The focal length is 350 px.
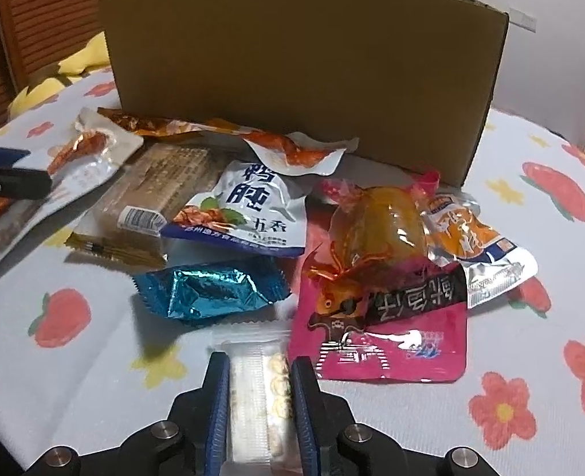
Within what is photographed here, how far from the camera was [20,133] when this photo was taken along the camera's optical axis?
0.297 metres

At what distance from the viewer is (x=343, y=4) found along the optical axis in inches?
6.62

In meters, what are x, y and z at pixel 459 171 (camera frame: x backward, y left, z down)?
(-0.211, -0.110, -0.045)

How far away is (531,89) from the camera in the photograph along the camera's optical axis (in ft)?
5.169

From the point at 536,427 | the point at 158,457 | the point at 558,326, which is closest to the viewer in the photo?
the point at 158,457

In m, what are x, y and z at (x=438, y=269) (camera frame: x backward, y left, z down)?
(-0.138, -0.061, 0.012)

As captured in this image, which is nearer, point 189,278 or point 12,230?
point 189,278

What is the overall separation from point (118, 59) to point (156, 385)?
275 millimetres

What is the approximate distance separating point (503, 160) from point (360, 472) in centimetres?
28.5

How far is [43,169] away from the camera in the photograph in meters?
0.181

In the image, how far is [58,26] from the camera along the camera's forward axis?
682 millimetres

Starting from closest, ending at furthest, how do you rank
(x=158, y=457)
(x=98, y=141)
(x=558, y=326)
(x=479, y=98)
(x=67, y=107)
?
(x=158, y=457) → (x=558, y=326) → (x=479, y=98) → (x=98, y=141) → (x=67, y=107)

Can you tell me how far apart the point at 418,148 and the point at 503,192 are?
7.6cm

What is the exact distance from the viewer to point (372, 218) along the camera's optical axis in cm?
14.7

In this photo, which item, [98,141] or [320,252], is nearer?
[320,252]

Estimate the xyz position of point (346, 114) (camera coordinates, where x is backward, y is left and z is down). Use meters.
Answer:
(-0.220, -0.036, -0.081)

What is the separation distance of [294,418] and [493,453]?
0.276 ft

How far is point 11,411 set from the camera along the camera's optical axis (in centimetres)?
10.1

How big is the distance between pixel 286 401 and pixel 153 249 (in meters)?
0.097

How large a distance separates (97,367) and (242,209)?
0.098 meters

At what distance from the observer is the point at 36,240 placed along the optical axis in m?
0.176

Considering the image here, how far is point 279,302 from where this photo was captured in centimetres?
14.9

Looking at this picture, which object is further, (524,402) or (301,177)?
(301,177)
